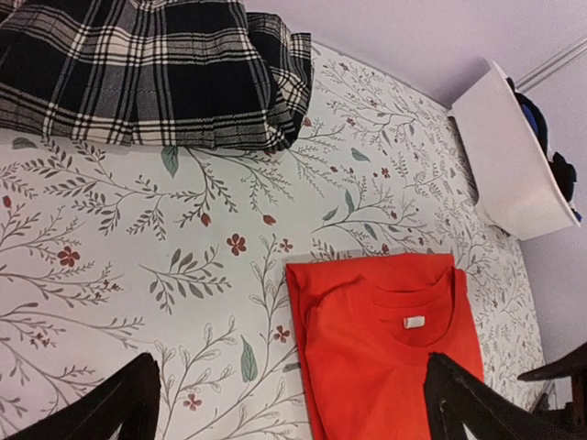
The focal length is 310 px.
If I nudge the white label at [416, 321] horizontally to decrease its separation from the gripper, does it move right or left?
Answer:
left
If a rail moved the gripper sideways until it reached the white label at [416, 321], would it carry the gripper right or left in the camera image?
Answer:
right
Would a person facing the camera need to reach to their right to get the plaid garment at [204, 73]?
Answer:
yes
